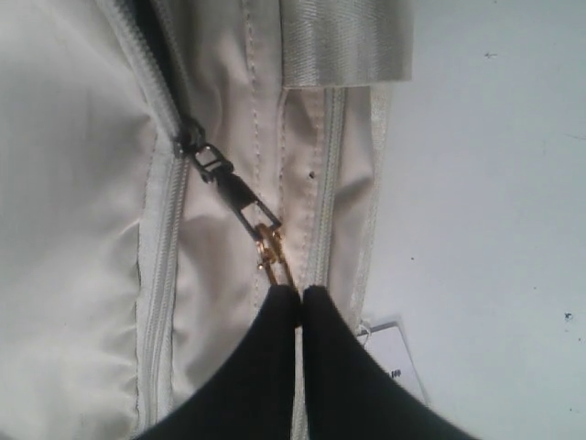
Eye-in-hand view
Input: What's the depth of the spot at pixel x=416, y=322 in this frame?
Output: I'd say 11.7 inches.
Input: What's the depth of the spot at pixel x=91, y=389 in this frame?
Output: I'd say 9.0 inches.
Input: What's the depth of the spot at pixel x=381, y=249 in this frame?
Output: I'd say 11.5 inches.
